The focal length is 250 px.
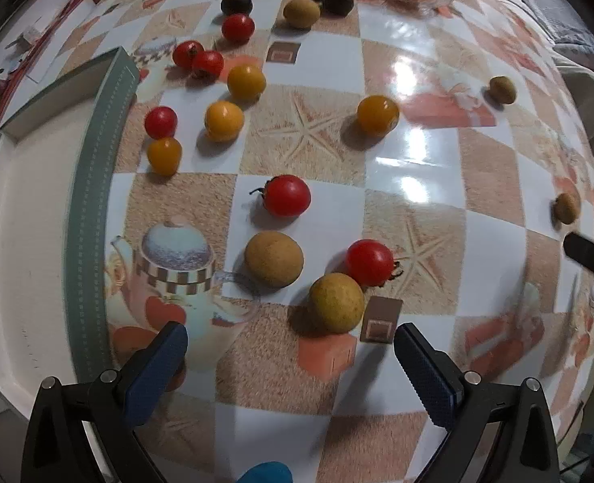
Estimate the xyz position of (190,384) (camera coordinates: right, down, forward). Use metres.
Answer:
(-0.059, 0.079, 0.114)

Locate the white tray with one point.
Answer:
[25,234]

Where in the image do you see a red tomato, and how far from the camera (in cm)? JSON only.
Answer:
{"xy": [369, 262], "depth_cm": 10.3}

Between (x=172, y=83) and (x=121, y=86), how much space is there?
0.121ft

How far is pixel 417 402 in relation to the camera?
11.4 centimetres

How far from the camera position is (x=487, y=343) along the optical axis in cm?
11.8

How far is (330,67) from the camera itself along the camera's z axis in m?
0.131

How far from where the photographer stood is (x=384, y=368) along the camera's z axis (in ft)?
0.381

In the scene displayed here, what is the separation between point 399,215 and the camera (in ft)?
0.403

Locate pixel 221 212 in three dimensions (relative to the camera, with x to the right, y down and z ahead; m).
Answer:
(-0.038, -0.015, 0.121)

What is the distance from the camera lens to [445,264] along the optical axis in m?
0.121

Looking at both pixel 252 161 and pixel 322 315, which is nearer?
pixel 322 315

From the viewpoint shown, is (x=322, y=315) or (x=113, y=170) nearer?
(x=322, y=315)

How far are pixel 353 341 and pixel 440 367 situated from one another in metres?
0.054

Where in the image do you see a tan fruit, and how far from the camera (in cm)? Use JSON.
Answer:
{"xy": [335, 307], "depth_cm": 9.8}

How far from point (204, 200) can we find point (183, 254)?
3.0cm

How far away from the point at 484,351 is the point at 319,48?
0.757ft

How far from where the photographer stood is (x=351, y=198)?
0.123m

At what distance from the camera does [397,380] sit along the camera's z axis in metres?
0.116

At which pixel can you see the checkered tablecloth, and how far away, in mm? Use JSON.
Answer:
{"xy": [416, 146], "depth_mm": 127}
